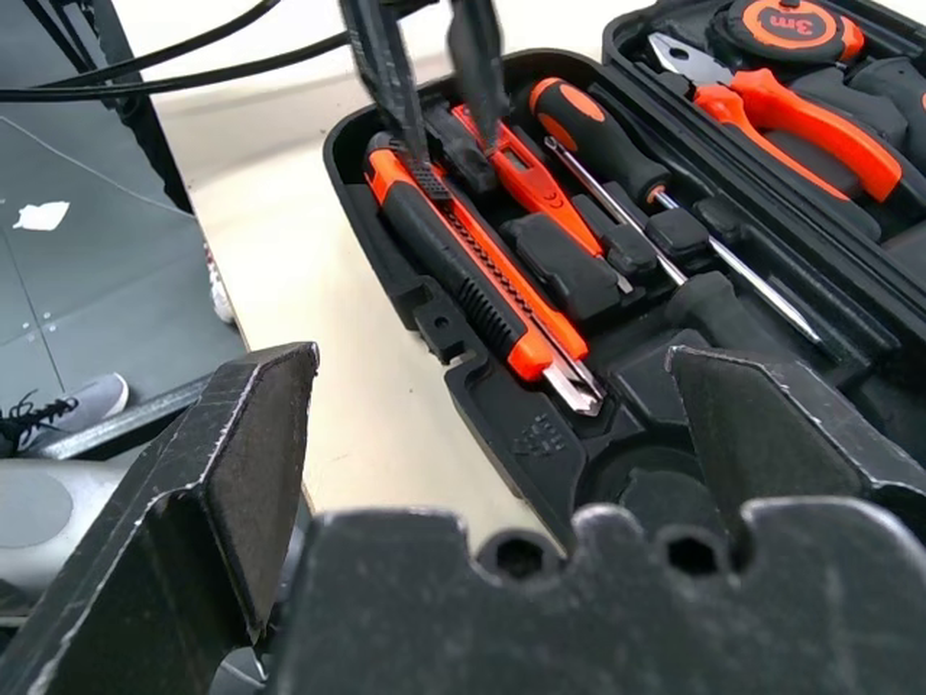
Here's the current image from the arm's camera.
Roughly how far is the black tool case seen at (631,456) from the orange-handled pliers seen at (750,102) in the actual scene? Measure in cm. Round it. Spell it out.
Eighteen centimetres

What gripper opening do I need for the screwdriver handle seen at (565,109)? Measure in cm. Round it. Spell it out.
Two centimetres

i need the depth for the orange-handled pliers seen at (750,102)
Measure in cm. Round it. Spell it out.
Twenty-six centimetres

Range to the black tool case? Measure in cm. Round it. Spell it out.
Eighteen centimetres

